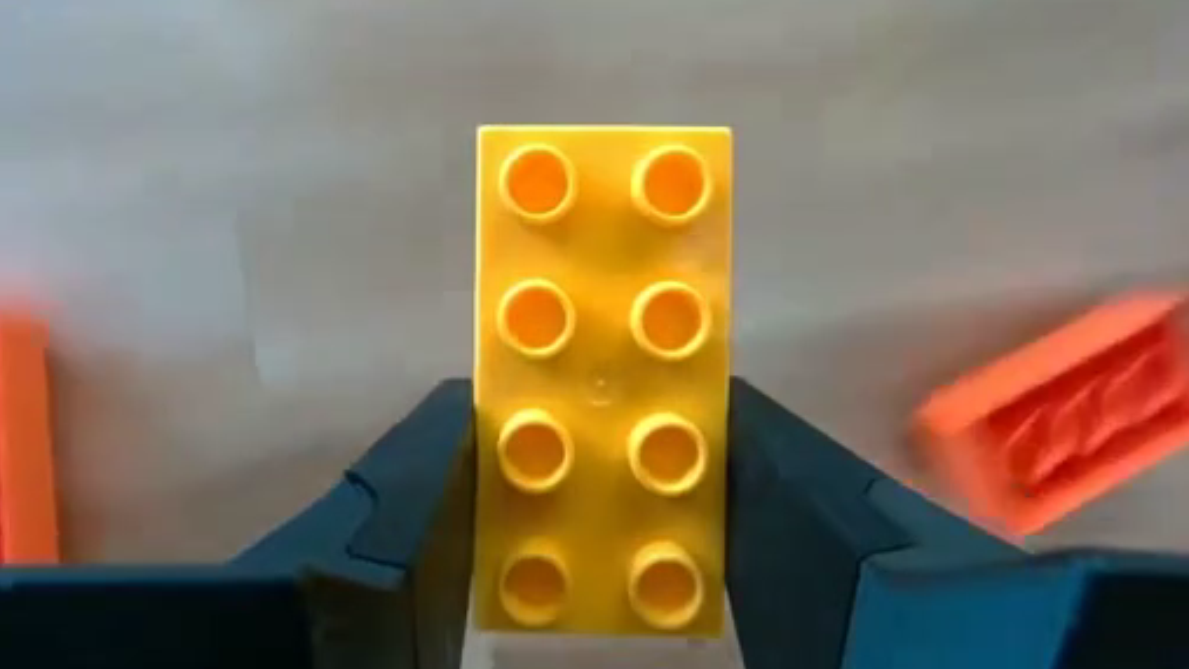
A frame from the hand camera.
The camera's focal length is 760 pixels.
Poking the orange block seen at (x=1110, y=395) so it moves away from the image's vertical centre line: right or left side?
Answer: Left.
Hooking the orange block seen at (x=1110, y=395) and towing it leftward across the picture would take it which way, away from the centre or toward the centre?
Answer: Toward the centre.
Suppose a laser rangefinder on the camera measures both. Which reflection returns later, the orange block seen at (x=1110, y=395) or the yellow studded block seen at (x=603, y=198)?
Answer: The orange block.
